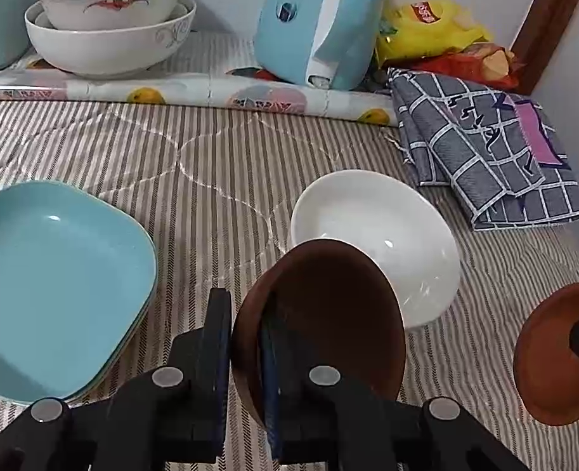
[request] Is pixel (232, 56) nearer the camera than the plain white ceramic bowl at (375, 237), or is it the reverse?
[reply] the plain white ceramic bowl at (375, 237)
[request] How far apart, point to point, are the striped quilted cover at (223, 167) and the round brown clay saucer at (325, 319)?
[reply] 22.7 centimeters
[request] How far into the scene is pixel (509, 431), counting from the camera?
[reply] 24.9 centimeters
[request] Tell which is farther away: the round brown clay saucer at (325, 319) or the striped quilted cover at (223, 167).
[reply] the striped quilted cover
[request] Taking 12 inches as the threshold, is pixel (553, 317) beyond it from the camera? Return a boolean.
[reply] false
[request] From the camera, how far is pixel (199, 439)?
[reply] 6.7 centimeters
